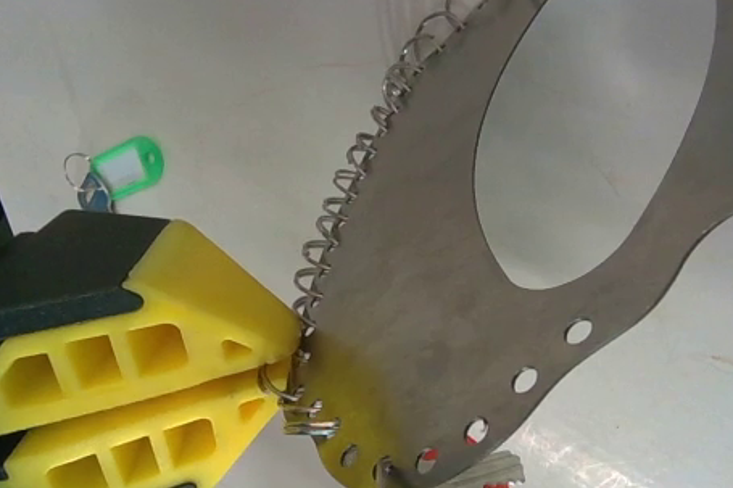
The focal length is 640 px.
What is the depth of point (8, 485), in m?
0.127
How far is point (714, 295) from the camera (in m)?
0.187
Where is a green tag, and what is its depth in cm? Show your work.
Location: (132, 165)
Endpoints: (119, 145), (140, 189)
Size in pixels = √((140 − 119)² + (189 − 145)²) = 49 px
Real size ≈ 2.3 cm
Distance from the camera = focal length × real size ÷ size in pixels = 640 × 2.3 ÷ 49 = 30.0 cm
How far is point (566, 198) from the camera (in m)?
0.203
